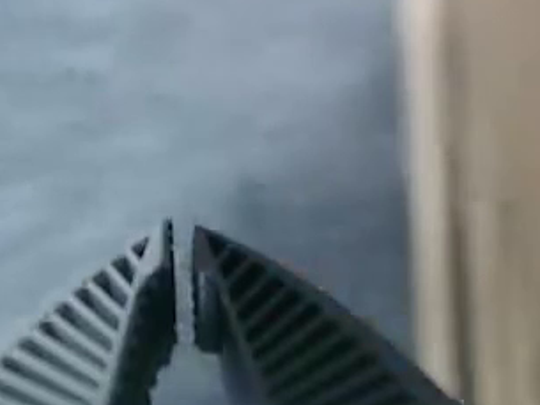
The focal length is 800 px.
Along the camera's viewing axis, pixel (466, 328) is 15.1 cm out.
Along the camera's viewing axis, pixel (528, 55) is 11.2 cm out.
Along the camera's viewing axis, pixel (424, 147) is 15.7 cm out.
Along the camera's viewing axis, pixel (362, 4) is 16.2 cm out.
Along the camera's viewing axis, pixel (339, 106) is 15.9 cm out.
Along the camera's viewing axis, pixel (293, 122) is 15.8 cm out.
